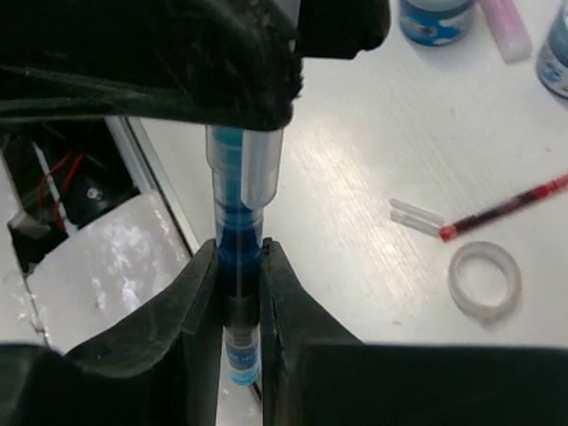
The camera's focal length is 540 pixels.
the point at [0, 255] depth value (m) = 0.493
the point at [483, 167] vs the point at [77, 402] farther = point at [483, 167]
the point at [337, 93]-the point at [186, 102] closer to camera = point at [186, 102]
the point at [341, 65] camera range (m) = 0.474
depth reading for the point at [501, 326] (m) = 0.394
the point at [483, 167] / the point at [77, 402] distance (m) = 0.429
